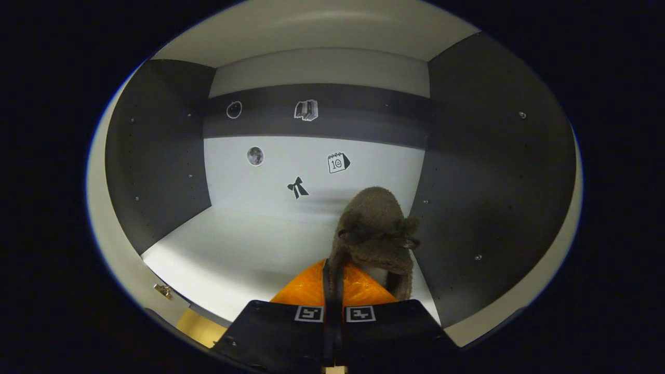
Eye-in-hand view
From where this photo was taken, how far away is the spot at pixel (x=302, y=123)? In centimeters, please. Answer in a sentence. The range from the camera to the spot at pixel (x=302, y=123) is 31.3 cm.
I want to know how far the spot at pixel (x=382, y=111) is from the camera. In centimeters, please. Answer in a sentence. In this image, the depth of the spot at pixel (x=382, y=111) is roughly 29.3 cm.
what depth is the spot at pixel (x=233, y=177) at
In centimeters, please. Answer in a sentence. The spot at pixel (x=233, y=177) appears at a camera distance of 36.3 cm.
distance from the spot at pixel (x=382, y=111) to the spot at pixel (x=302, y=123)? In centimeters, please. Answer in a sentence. In the real scene, the spot at pixel (x=382, y=111) and the spot at pixel (x=302, y=123) are separated by 16.6 cm, point to point.
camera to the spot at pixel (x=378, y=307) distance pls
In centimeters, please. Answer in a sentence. From the look of it, the spot at pixel (x=378, y=307) is 6.3 cm from the camera.
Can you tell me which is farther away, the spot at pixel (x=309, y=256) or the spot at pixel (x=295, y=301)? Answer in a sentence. Comparing the spot at pixel (x=295, y=301) and the spot at pixel (x=309, y=256), the more distant object is the spot at pixel (x=309, y=256).
